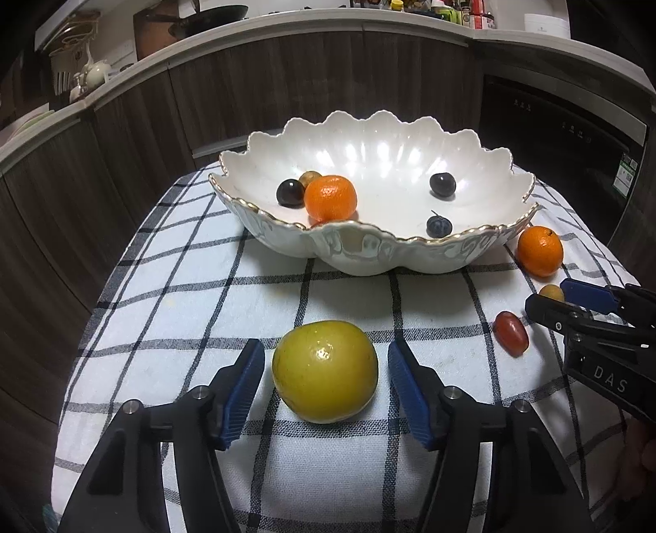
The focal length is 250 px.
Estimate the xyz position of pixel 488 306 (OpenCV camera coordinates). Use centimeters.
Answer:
(11.2, 2.6, 15.0)

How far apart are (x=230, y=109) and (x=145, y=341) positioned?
741 mm

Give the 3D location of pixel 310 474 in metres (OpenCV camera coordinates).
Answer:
(-0.008, 0.096, 0.089)

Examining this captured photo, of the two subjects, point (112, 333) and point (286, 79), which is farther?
point (286, 79)

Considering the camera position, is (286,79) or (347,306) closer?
(347,306)

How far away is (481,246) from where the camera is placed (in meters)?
0.11

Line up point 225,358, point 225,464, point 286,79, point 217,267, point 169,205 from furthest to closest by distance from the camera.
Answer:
point 286,79
point 169,205
point 217,267
point 225,358
point 225,464

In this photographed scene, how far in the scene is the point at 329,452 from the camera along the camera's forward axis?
0.317 feet

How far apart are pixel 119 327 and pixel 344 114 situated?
0.35 m

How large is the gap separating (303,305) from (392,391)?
0.08 m

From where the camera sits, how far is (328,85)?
0.62 meters

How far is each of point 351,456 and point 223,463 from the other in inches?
2.56

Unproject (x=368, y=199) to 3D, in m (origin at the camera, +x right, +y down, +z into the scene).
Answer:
(0.040, -0.066, 0.243)

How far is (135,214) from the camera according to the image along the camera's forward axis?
2.662 ft

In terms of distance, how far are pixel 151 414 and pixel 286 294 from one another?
12.2 cm

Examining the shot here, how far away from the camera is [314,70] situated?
57.6 centimetres

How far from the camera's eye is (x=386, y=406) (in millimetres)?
112

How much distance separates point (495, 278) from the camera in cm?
16.7

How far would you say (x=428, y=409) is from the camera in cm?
6.7

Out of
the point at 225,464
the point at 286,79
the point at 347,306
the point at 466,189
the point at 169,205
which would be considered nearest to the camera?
the point at 225,464

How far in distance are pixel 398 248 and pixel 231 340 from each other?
0.11 metres

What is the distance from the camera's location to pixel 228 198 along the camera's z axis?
0.15 meters

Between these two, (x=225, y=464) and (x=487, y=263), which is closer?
(x=225, y=464)
